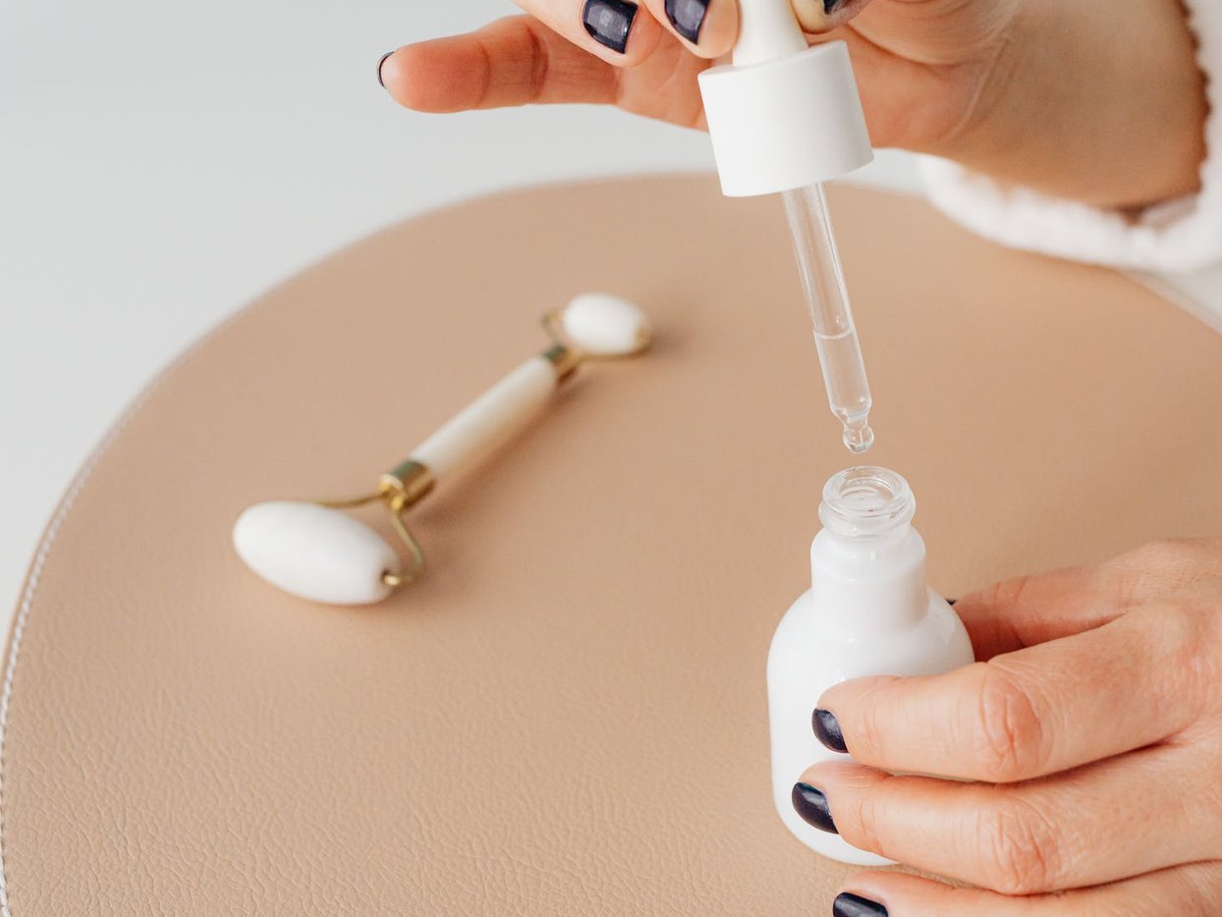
### distance camera the white cosmetic bottle located at [854, 626]
I need it in m.
Approx. 0.361 m.

### distance camera the white roller stone located at [314, 552]
I need it in m.
Approx. 0.419 m.

### distance camera the glass pipette tube located at [832, 315]
I need it in m.
Approx. 0.381 m.

